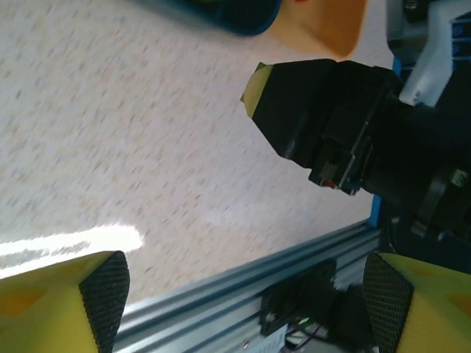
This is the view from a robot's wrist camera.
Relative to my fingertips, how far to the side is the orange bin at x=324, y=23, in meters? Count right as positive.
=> 0.104
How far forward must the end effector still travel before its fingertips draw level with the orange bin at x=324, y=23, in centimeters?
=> 41.3
